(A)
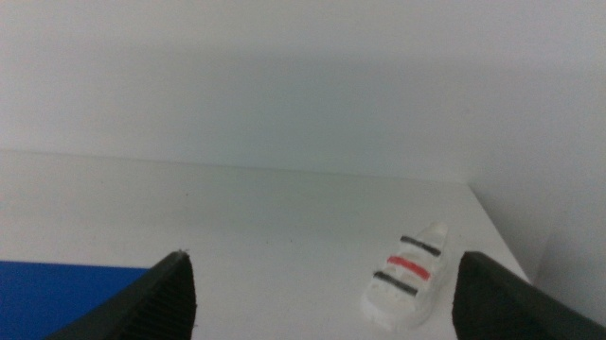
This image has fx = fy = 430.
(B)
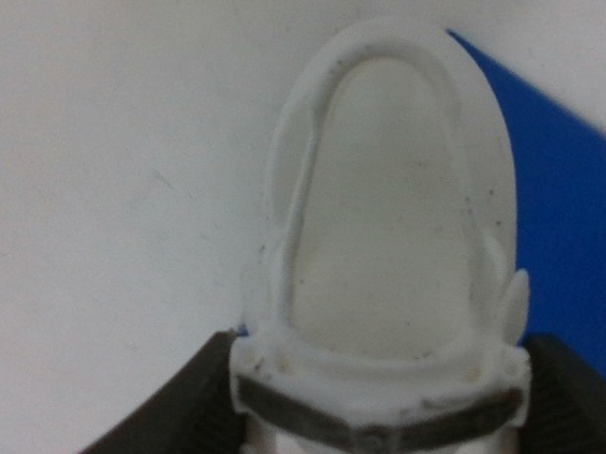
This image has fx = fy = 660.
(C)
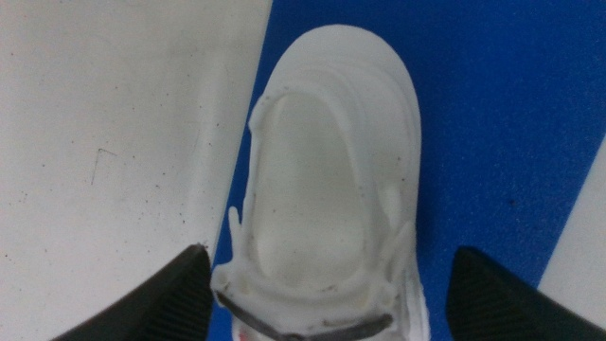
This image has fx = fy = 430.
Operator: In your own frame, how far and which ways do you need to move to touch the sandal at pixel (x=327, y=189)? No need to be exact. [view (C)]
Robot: 0 cm right, then 2 cm up, then 2 cm forward
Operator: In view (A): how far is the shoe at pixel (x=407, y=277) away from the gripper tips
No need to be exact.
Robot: 29 cm
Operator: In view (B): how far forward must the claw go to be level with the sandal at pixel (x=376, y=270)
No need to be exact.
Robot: 4 cm
